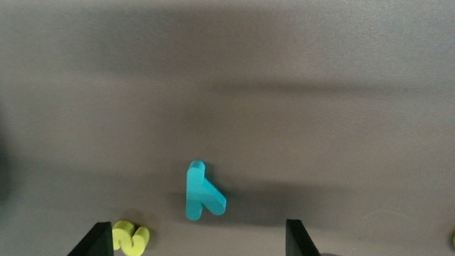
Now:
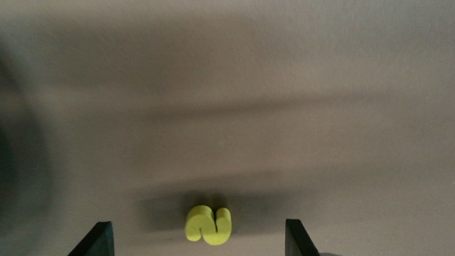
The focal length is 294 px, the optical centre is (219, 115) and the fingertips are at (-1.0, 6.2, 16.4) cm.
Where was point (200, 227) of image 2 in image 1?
[119, 239]
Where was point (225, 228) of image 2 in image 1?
[141, 244]
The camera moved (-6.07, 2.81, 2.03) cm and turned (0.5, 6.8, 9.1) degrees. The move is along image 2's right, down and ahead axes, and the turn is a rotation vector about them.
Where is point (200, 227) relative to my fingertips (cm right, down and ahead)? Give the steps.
Same point in image 1: (119, 239)
Lens distortion: small
Corrected for the turn = (119, 239) rotated by (-0.5, -6.8, -9.1) degrees = (101, 266)
Shift in x = 101 - 200 = -99 px
Pixels from centre = 101 - 219 = -118 px
Depth = (focal length * move right - pixels from centre * move ahead) / shift = (294 * (-6.07) - (-118) * 2.03) / (-99) = (-1784.58 - (-239.54)) / (-99) = -1545.04 / (-99) = 15.6 cm
Right of the camera = (x - centre x) * depth / focal length = (200 - 219) * 15.6 / 294 = -1.0 cm
Down from the camera = (y - centre y) * depth / focal length = (227 - 115) * 15.6 / 294 = 5.9 cm
Offset = (right, down, depth) - fingertips = (-1.0, 5.9, 15.6) - (-1.0, 6.2, 16.4) = (0.0, -0.3, -0.8) cm
Would closing now pinch that exact spot? yes
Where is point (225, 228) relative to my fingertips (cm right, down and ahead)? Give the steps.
Same point in image 1: (141, 244)
Lens distortion: small
Corrected for the turn = (141, 244) rotated by (-0.5, -6.8, -9.1) degrees = (125, 266)
Shift in x = 125 - 225 = -100 px
Pixels from centre = 125 - 219 = -94 px
Depth = (focal length * move right - pixels from centre * move ahead) / shift = (294 * (-6.07) - (-94) * 2.03) / (-100) = (-1784.58 - (-190.82)) / (-100) = -1593.76 / (-100) = 15.9 cm
Right of the camera = (x - centre x) * depth / focal length = (225 - 219) * 15.9 / 294 = 0.3 cm
Down from the camera = (y - centre y) * depth / focal length = (228 - 115) * 15.9 / 294 = 6.1 cm
Offset = (right, down, depth) - fingertips = (0.3, 6.1, 15.9) - (-1.0, 6.2, 16.4) = (1.3, -0.1, -0.5) cm
Would closing now pinch that exact spot? yes
